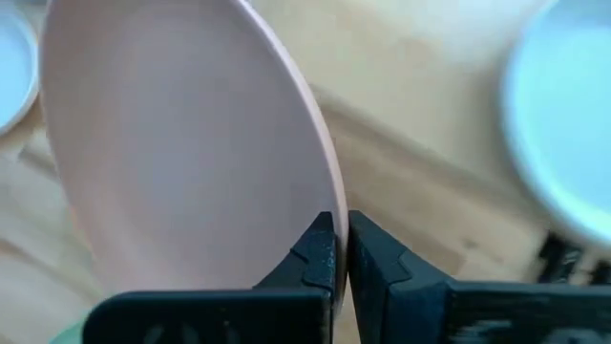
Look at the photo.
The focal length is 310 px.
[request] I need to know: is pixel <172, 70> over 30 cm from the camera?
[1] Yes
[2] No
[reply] 2
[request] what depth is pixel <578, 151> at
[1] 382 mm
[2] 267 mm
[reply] 1
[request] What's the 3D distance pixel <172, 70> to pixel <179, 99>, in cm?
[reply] 1.4 cm.
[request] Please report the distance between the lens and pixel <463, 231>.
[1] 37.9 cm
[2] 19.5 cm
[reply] 1
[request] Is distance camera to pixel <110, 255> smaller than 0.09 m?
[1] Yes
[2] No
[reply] 2
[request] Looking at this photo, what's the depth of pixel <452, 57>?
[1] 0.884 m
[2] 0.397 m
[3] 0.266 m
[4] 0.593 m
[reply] 2
